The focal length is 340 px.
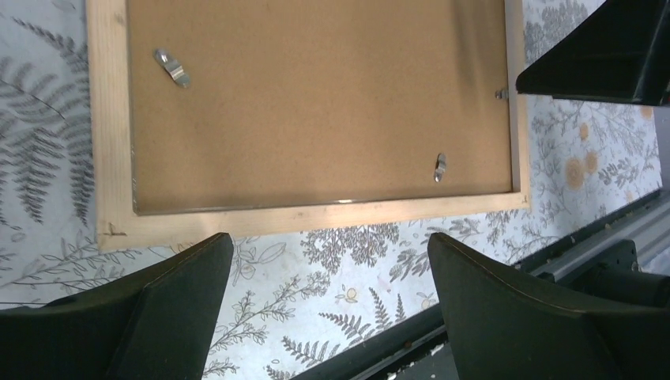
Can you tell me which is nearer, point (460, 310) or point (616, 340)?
point (616, 340)

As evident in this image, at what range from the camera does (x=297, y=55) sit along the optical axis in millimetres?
224

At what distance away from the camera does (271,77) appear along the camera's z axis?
0.215 meters

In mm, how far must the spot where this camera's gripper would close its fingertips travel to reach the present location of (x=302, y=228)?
72

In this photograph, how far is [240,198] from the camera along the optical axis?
0.663 feet

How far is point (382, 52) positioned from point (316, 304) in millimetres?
189

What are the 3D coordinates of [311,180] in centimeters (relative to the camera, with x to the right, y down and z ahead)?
(-1.6, -0.8, 22.4)

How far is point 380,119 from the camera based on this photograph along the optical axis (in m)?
0.252

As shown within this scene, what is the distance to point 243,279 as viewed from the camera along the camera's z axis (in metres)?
0.209

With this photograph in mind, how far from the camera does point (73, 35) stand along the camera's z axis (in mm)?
171

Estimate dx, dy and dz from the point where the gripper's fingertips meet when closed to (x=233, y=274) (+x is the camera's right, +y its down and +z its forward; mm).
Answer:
(-61, 30, 57)

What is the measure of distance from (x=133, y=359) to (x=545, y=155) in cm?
40.3

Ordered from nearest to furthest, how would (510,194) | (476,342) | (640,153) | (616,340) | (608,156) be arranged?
(616,340) → (476,342) → (510,194) → (608,156) → (640,153)

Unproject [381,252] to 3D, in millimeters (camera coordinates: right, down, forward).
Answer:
(34, 44, 259)

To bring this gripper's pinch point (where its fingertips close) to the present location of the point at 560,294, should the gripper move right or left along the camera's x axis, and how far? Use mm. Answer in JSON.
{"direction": "right", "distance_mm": 53}

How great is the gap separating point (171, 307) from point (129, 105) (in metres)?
0.128

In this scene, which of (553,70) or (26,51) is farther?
(553,70)

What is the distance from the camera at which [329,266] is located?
0.779 feet

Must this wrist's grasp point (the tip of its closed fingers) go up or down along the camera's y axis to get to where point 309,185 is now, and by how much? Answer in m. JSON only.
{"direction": "up", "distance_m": 0.024}

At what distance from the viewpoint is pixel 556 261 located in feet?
1.246

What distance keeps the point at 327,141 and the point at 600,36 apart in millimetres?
185

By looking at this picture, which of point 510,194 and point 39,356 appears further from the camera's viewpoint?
point 510,194

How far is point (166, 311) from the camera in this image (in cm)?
9.0

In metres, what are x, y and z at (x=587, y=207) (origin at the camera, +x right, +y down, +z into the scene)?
(0.300, 0.017, 0.402)

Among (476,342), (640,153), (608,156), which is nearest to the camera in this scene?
(476,342)

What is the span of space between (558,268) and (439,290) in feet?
1.042

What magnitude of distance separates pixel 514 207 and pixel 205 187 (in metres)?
0.265
